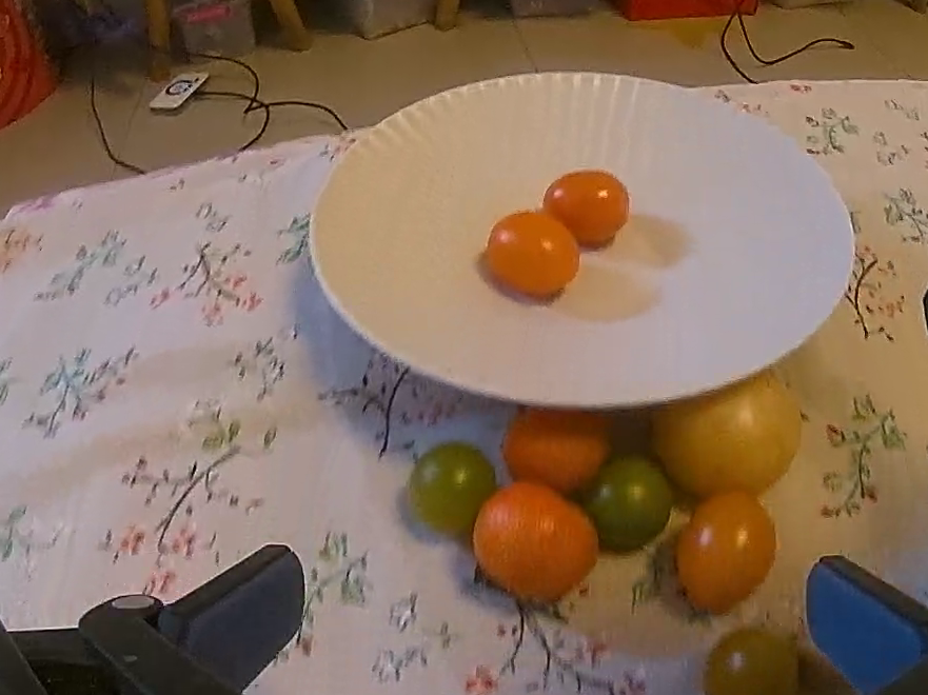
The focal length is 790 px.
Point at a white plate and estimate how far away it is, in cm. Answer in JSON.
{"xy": [734, 253], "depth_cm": 31.2}
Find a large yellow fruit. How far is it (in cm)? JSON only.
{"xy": [734, 438], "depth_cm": 24.4}
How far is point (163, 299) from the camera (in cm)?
30.7
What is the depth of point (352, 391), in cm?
28.3
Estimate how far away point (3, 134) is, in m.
0.965
